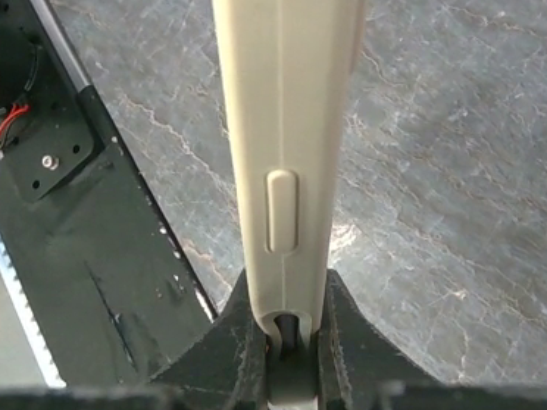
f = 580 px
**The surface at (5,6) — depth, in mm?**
443mm.

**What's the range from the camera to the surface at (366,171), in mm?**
319mm.

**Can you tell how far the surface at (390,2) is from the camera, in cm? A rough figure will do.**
33cm.

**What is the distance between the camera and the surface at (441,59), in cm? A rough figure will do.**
31cm.

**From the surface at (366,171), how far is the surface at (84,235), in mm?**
196mm.

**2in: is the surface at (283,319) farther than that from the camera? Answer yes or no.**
Yes.

